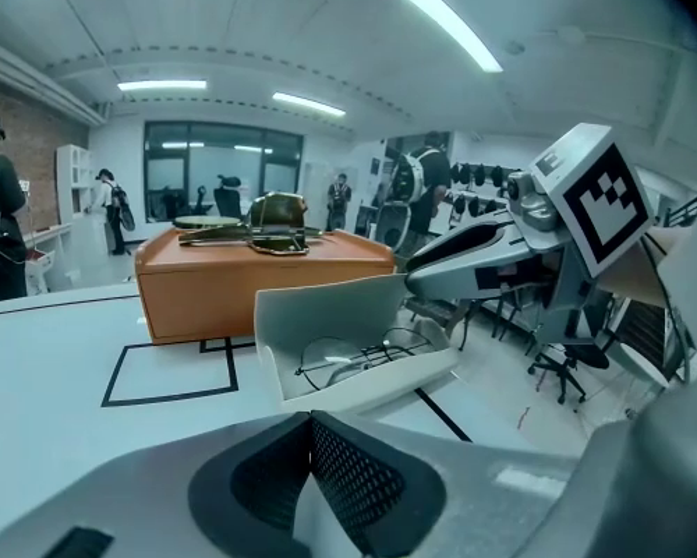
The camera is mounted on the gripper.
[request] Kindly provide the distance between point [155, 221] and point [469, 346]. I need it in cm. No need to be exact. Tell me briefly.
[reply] The real-world distance between point [155, 221] and point [469, 346] is approximately 562 centimetres.
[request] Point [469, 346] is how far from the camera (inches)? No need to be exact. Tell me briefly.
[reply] The range from the camera to point [469, 346] is 70 inches.
